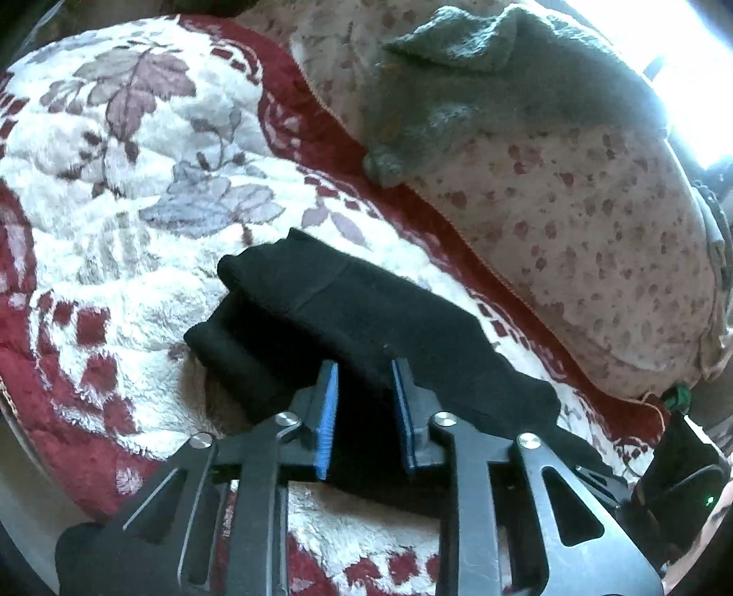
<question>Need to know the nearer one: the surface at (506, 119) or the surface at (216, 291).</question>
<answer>surface at (216, 291)</answer>
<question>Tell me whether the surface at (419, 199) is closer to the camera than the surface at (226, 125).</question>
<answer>No.</answer>
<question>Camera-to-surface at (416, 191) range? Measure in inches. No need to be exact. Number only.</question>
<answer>16</answer>
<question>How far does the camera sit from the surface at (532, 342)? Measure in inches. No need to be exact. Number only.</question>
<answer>14</answer>
